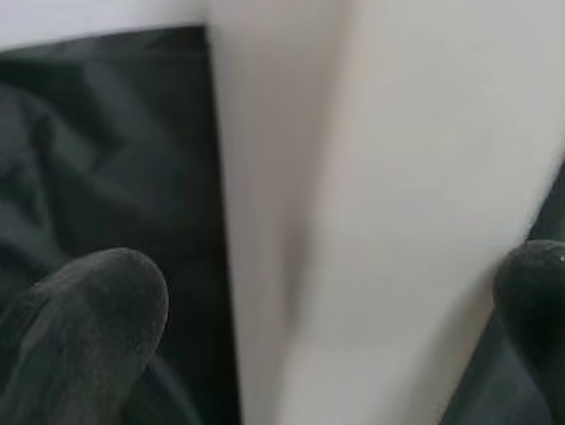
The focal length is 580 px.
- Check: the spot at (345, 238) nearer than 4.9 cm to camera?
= No
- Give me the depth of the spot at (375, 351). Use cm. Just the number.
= 10.4
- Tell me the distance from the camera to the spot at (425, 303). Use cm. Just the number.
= 9.7
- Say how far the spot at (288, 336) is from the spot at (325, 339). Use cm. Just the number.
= 0.8
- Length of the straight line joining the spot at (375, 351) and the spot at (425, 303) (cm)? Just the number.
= 1.4
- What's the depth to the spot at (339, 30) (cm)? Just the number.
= 8.1
